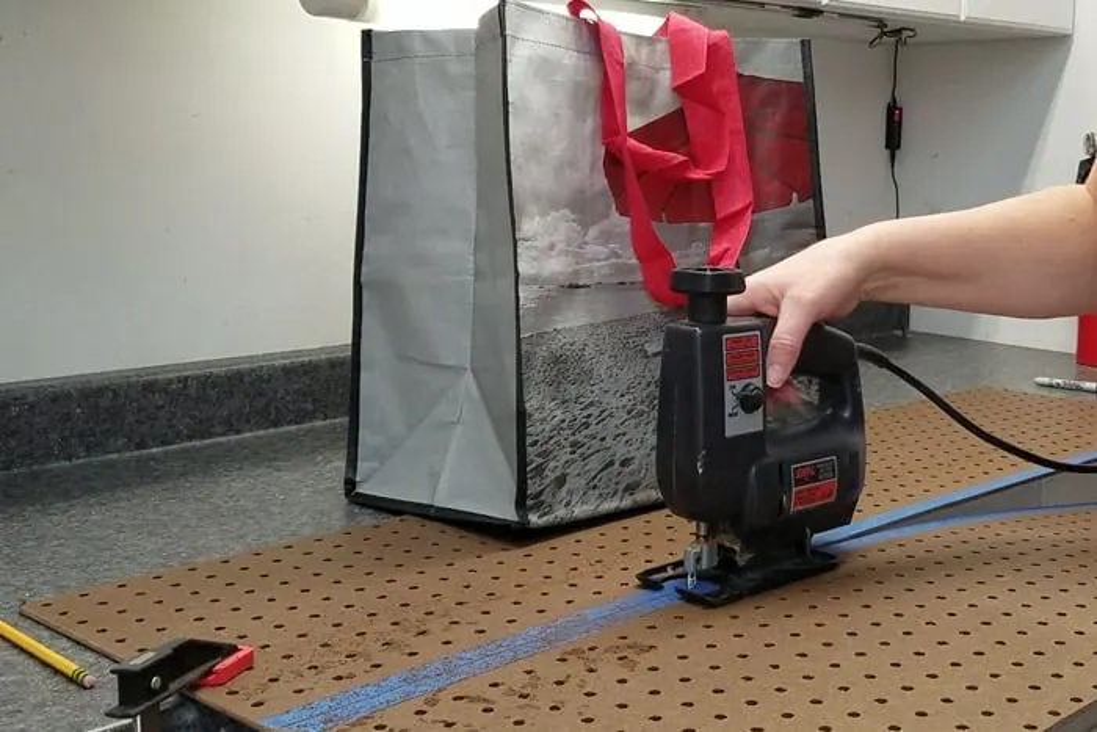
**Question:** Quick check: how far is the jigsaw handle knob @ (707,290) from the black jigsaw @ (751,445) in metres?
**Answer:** 0.11

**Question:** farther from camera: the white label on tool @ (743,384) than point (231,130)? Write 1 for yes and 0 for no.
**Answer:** 0

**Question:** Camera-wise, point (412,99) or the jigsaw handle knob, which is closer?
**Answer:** jigsaw handle knob

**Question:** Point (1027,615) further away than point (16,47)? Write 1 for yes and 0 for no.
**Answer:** 0

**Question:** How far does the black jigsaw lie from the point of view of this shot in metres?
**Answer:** 1.20

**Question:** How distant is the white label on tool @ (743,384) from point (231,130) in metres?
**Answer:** 0.66

